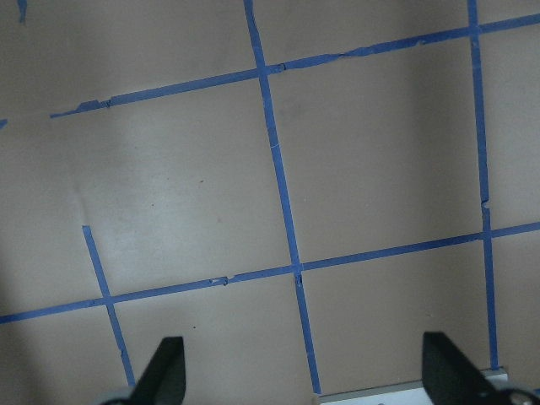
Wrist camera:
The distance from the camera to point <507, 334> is 0.517 m.
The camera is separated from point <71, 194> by 0.475 m.
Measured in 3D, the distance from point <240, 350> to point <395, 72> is 0.397 m.
